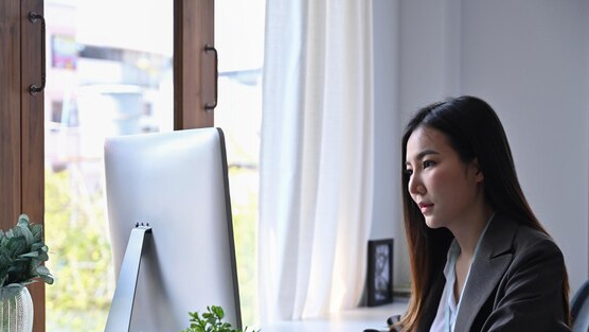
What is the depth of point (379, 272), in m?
3.86
